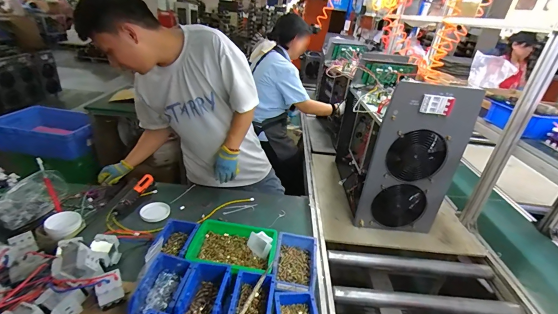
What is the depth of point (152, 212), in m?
1.051
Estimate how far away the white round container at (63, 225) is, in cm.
90.8
